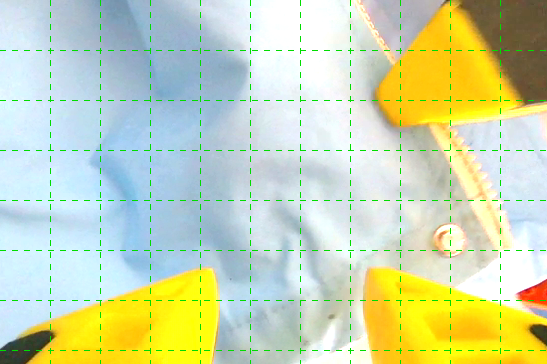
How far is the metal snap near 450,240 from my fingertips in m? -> 0.064
